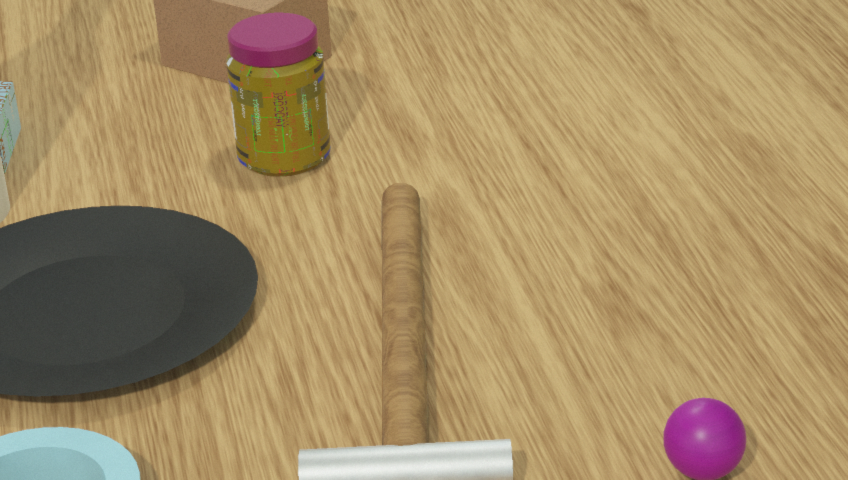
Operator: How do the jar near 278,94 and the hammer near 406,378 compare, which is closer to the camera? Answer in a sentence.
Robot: When the jar near 278,94 and the hammer near 406,378 are compared by distance to the camera, the closer is the hammer.
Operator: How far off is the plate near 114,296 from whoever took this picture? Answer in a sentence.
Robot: The plate near 114,296 is at a depth of 114 cm.
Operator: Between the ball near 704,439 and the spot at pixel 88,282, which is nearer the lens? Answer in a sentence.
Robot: Comparing the spot at pixel 88,282 and the ball near 704,439, the smaller distance from the camera belongs to the ball near 704,439.
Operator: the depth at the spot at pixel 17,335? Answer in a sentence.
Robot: The spot at pixel 17,335 has a depth from the camera of 111 cm.
